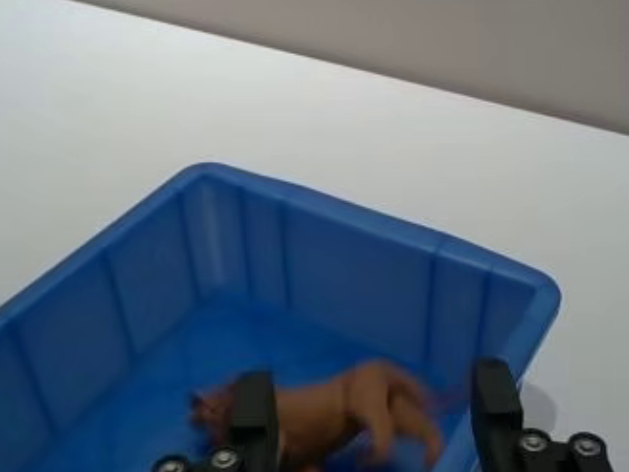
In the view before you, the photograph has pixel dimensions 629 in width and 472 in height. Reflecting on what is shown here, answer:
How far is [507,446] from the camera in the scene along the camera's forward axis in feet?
0.50

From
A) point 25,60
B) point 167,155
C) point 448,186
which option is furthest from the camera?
point 25,60

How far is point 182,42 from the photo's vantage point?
62.2 cm

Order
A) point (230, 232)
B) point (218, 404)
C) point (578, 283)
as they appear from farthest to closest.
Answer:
point (578, 283)
point (230, 232)
point (218, 404)

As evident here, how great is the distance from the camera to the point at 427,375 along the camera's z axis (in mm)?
340

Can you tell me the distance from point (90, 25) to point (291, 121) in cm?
24.1

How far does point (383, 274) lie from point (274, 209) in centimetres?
5.7

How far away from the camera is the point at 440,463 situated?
22.7 centimetres

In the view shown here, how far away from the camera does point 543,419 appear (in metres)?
0.32

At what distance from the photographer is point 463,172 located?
18.47 inches

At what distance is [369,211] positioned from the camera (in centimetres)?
32.1

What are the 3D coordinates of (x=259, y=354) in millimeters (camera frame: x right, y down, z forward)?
(-25, 55, 353)

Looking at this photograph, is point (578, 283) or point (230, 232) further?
point (578, 283)

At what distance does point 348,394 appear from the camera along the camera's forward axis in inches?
11.22

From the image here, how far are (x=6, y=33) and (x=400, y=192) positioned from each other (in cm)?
39.3

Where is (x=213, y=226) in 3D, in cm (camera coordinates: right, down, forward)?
(-4.8, -0.5, 36.5)

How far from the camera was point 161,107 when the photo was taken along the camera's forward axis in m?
0.55

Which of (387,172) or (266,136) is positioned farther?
(266,136)

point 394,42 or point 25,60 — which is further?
point 25,60

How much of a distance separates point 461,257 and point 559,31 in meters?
0.26

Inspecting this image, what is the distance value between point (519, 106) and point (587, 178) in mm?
98

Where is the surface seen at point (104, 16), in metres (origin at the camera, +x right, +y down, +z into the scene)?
(-0.185, -0.195, 0.667)

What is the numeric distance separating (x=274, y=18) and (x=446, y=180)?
0.750ft
